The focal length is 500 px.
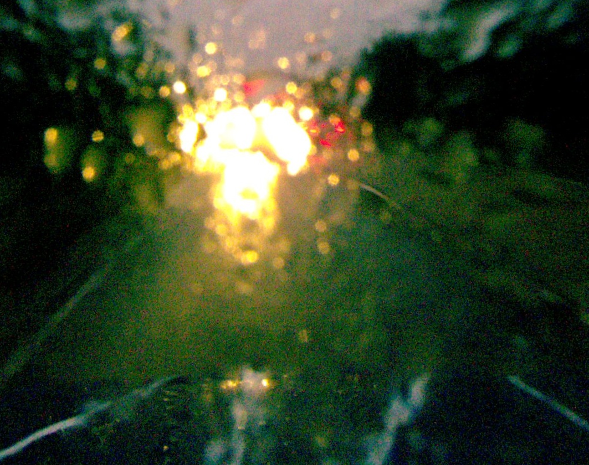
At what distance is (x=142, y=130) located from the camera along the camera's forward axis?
31.2 metres

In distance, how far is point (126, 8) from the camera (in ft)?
163

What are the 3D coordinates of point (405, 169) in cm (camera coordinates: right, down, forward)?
(309, -178, 1441)

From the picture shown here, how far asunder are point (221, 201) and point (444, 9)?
2940 cm

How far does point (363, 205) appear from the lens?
925 cm

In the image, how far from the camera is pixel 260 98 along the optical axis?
54.8 metres

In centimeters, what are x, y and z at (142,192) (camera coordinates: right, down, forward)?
(-358, -89, 1164)

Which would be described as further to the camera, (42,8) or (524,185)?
(42,8)

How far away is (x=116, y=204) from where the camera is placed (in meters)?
10.0

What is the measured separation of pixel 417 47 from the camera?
30113 mm

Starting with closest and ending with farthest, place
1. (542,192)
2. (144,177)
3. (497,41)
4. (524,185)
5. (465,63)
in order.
(542,192), (524,185), (144,177), (497,41), (465,63)

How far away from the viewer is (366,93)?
46078mm

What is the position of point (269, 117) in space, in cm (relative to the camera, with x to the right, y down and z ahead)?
(-288, -1274, 5540)

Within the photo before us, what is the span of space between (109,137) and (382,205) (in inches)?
722

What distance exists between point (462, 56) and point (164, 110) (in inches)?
975

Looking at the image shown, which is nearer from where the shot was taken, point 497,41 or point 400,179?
point 400,179

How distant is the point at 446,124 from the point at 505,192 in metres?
18.2

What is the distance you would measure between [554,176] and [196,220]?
27.0 feet

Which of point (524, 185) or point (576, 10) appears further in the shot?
point (576, 10)

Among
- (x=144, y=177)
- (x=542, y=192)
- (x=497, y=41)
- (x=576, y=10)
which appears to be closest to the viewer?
(x=542, y=192)

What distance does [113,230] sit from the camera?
803 cm

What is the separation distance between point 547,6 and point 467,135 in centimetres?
645

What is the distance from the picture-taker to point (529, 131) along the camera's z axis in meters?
20.9
